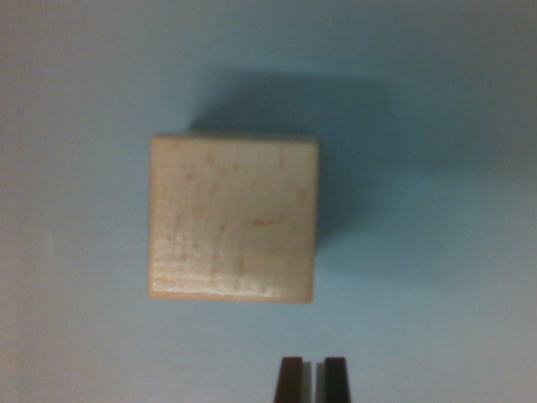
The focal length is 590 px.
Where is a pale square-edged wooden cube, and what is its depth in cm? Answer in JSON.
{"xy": [234, 196], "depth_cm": 15.8}
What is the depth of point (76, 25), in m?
0.20
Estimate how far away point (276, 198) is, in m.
0.16
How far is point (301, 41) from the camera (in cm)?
19.5
